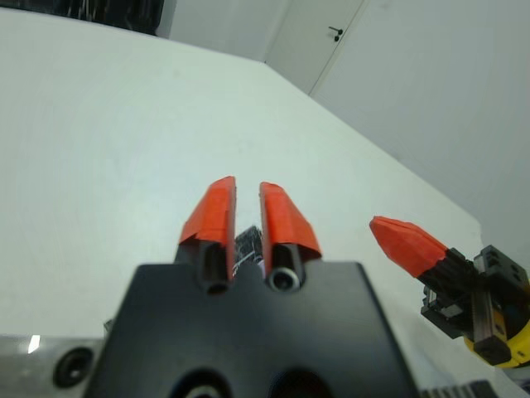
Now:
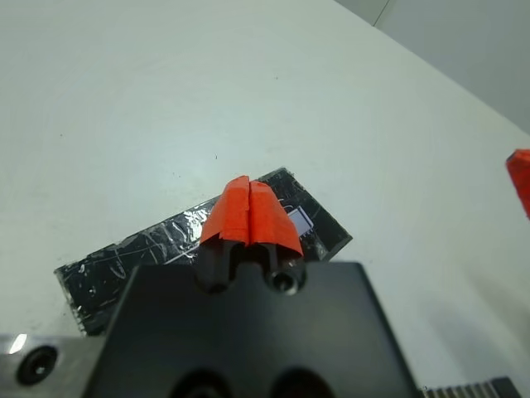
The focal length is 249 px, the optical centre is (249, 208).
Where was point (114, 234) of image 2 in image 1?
hidden
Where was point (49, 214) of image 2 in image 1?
[85, 302]
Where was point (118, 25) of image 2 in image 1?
[118, 150]
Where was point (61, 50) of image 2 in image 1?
[79, 174]
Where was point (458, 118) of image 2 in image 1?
[369, 196]
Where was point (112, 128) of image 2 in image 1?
[122, 233]
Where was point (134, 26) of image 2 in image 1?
[130, 150]
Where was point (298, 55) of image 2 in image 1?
[249, 160]
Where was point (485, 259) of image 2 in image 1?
[392, 305]
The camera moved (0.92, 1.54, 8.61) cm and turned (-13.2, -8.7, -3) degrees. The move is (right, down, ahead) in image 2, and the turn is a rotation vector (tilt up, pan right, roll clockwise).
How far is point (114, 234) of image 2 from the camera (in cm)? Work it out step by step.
In image 1: hidden, so can't triangulate
Estimated depth ≈ 13.6 cm
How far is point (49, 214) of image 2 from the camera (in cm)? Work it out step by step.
In image 1: (85, 302)
Lens distortion: small
With the camera's turn undone = (85, 302) rotated by (13.2, 8.7, 3) degrees = (139, 229)
Disparity in x = 139 - 49 = 90 px
Pixels from centre = 139 - 249 = -110 px
Depth = (focal length × move right - pixels from centre × move ahead) / disparity = (249 × 0.92 - (-110) × 8.61) / 90 = (229.08 - (-947.1)) / 90 = 1176.18 / 90 = 13.1 cm
